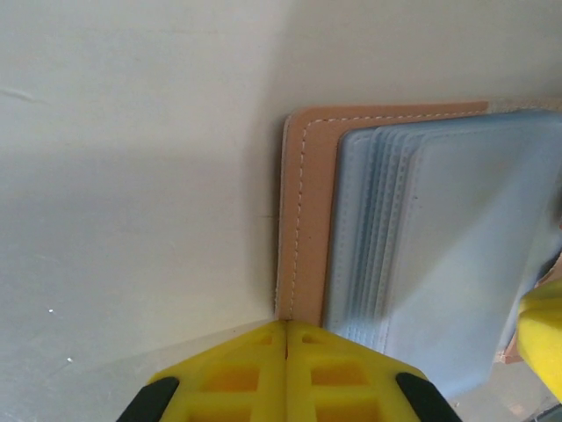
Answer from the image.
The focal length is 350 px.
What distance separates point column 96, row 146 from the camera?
Roughly 0.059 metres.
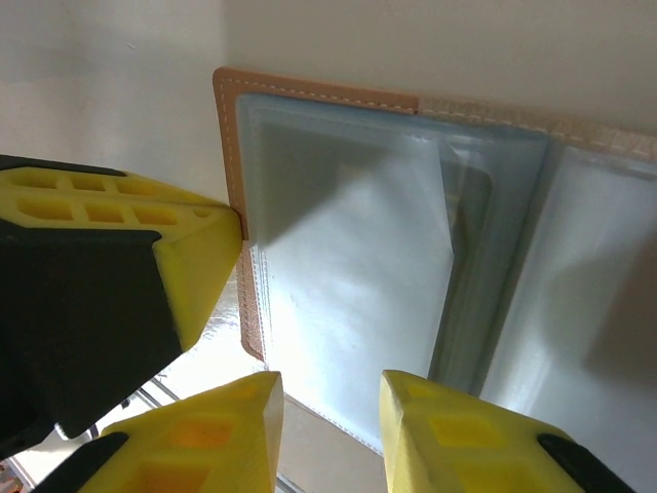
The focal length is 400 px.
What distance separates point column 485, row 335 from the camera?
Roughly 0.089 metres.
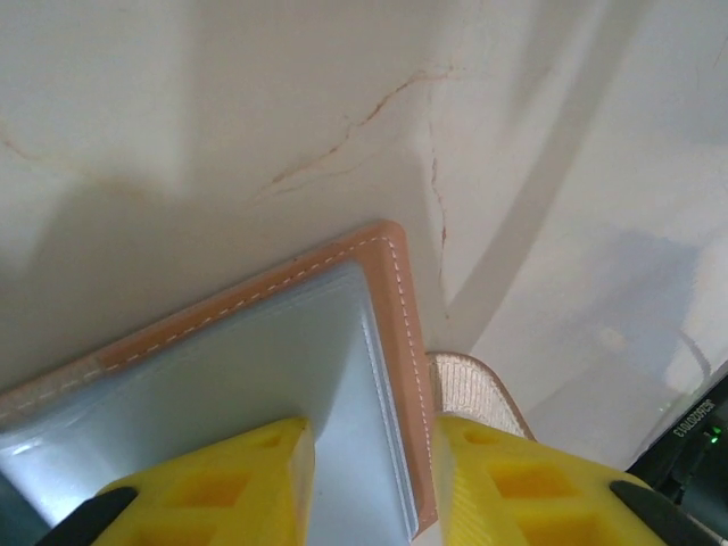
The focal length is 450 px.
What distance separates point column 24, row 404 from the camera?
Roughly 0.065 metres.
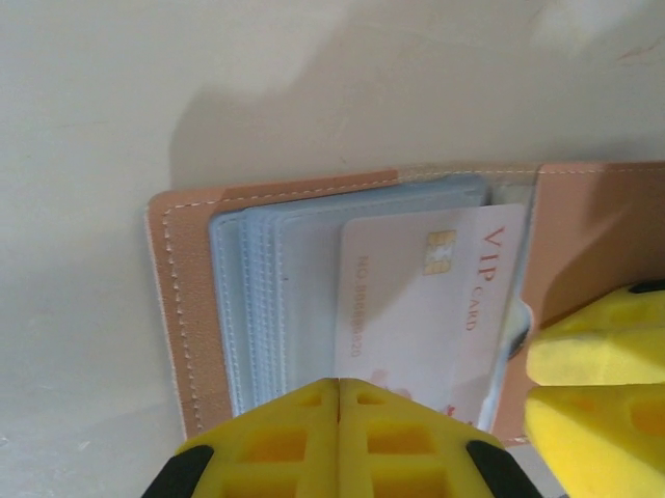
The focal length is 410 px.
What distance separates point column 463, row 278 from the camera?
Roughly 0.115 metres.
